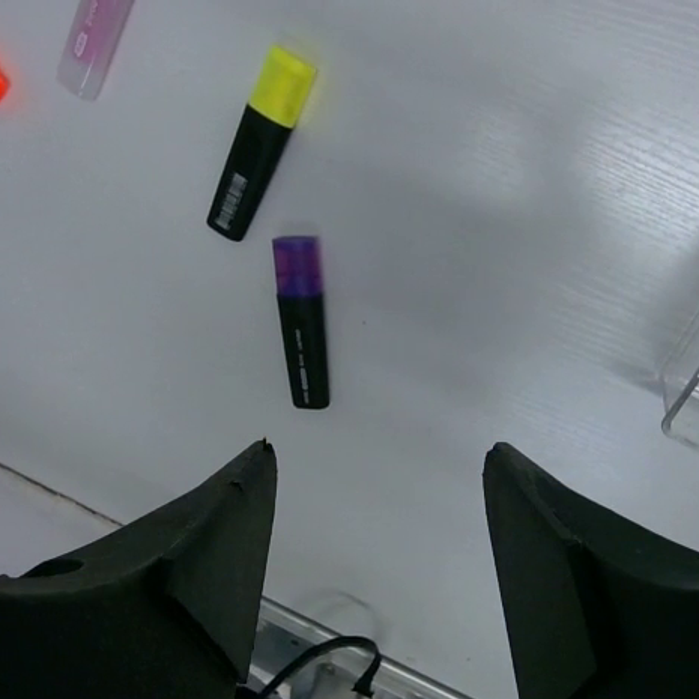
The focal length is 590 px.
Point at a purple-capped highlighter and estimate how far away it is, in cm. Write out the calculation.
Pixel: (302, 323)
Opposite edges: (295, 237), (311, 409)
Span in pixels = √((311 - 295)² + (409 - 237)²) = 173 px
Physical span ≈ 10.5 cm
Distance = focal length · physical span / span in pixels = 590 · 10.5 / 173 = 35.8 cm
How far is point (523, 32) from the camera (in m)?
0.278
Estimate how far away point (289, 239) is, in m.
0.335
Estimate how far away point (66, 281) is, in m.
0.393
